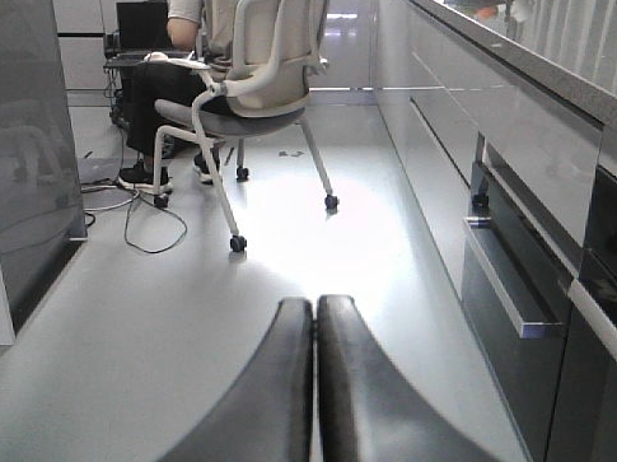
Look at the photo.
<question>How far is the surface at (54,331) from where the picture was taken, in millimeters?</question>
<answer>about 1792 millimeters</answer>
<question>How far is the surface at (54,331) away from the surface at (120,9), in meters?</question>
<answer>about 1.762 meters</answer>
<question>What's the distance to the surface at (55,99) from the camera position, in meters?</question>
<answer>about 1.965 meters</answer>
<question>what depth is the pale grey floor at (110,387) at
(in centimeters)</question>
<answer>about 157.5 centimeters</answer>
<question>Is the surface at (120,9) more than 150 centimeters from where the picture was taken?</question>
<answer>yep</answer>
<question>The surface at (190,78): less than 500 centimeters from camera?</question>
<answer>yep</answer>
